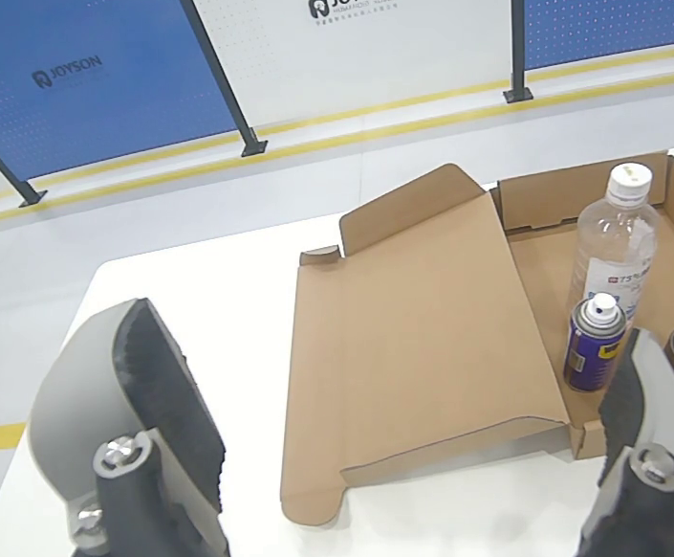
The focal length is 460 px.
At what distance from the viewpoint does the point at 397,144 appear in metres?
2.329

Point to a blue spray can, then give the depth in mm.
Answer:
(593, 346), 359 mm

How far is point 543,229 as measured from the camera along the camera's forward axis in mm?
560

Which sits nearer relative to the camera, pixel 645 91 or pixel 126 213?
pixel 645 91

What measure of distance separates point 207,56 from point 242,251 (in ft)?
6.892

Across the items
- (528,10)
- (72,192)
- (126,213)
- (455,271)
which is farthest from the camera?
(72,192)

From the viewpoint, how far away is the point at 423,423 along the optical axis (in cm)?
40.4

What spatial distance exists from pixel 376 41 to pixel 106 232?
1680 mm

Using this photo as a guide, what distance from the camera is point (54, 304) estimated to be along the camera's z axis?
2162 millimetres

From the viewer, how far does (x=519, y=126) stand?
2146 mm

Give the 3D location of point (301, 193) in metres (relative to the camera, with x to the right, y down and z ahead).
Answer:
(-0.164, -0.400, 2.243)

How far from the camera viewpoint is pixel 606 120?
200.9cm

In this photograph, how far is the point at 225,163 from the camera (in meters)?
2.669

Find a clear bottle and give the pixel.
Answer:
(619,239)

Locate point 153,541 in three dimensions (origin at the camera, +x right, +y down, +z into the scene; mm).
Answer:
(-30, 42, 73)

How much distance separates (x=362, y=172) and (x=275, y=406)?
1857 mm

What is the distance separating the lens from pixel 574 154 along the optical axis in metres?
1.893

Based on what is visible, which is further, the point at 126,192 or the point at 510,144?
the point at 126,192

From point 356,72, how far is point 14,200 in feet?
7.546
